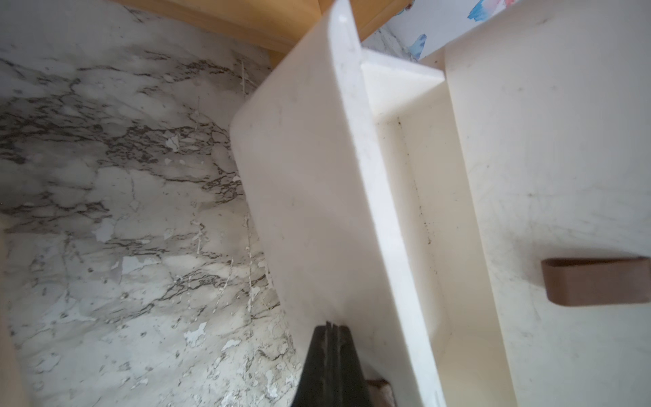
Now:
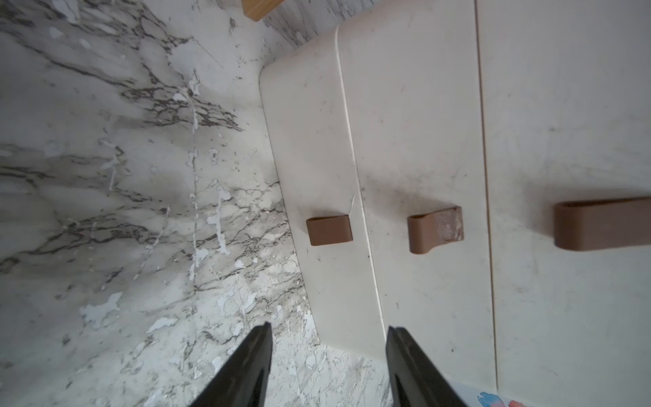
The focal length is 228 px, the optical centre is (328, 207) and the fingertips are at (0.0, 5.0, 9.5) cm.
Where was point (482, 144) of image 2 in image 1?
[470, 205]
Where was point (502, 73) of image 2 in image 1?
[478, 149]
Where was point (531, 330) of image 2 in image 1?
[542, 373]
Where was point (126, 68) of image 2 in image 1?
[204, 169]
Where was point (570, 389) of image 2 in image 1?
out of view
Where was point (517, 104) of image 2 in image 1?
[495, 174]
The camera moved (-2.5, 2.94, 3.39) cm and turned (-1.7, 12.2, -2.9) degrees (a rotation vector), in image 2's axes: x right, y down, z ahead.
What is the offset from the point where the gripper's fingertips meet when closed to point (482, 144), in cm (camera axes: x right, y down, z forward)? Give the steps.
Same point in image 1: (470, 205)
Lens distortion: small
Corrected for the turn = (470, 205) rotated by (1.7, -12.2, 2.9) degrees = (410, 204)
Disparity in x = 410 − 482 = -72 px
Pixels from centre = 410 − 328 = 82 px
Depth = (focal length × move right − pixels from centre × move ahead) ÷ disparity = (228 × (-2.5) − 82 × 3.39) ÷ (-72) = (-570 − 277.98) ÷ (-72) = -847.98 ÷ (-72) = 11.8 cm
Right of the camera ≈ 7.9 cm
Down from the camera ≈ -3.1 cm
From the fingertips = (right, down, depth) − fingertips = (7.9, -3.1, 11.8) − (0.0, 5.0, 9.5) = (7.9, -8.1, 2.3) cm
Between the fingers? no
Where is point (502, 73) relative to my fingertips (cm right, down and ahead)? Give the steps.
Same point in image 1: (478, 149)
Lens distortion: small
Corrected for the turn = (478, 149) rotated by (1.7, -12.2, 2.9) degrees = (419, 154)
Disparity in x = 419 − 502 = -83 px
Pixels from centre = 419 − 328 = 91 px
Depth = (focal length × move right − pixels from centre × move ahead) ÷ disparity = (228 × (-2.5) − 91 × 3.39) ÷ (-83) = (-570 − 308.49) ÷ (-83) = -878.49 ÷ (-83) = 10.6 cm
Right of the camera ≈ 8.1 cm
Down from the camera ≈ -5.9 cm
From the fingertips = (right, down, depth) − fingertips = (8.1, -5.9, 10.6) − (0.0, 5.0, 9.5) = (8.1, -10.9, 1.1) cm
Between the fingers? no
